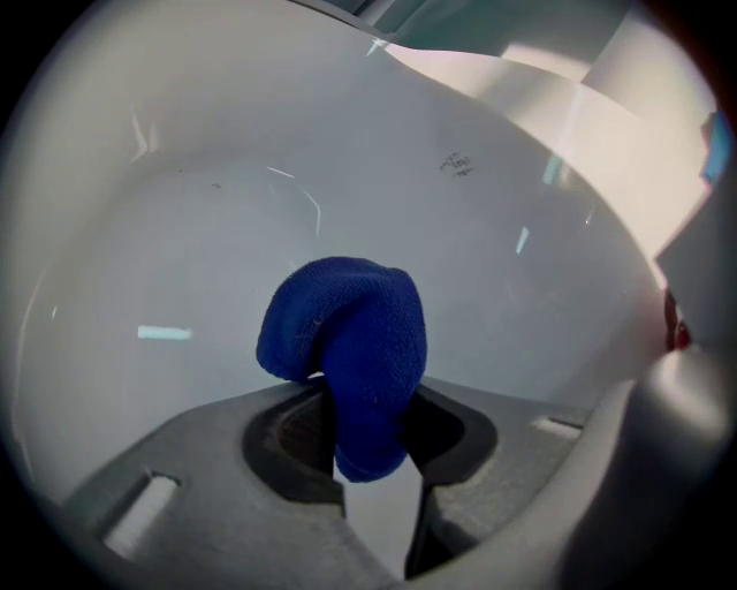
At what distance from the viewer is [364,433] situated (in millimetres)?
74

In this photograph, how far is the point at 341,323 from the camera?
0.245ft

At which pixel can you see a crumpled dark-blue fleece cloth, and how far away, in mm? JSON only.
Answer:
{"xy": [351, 340], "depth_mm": 74}

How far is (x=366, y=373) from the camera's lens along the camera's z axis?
0.073m

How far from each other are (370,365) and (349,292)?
34 mm

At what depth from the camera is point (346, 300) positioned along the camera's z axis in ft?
0.236

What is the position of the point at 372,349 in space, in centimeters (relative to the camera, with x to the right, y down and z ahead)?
(0.2, 2.4, 7.3)

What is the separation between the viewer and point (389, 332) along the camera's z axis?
0.232 feet

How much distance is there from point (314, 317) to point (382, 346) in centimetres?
3.1

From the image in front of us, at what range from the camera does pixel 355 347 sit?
7.4 cm

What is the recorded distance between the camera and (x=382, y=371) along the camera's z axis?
0.072 m

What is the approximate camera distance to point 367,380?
0.073m

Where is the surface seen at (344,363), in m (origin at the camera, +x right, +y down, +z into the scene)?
(-0.011, 0.032, 0.075)
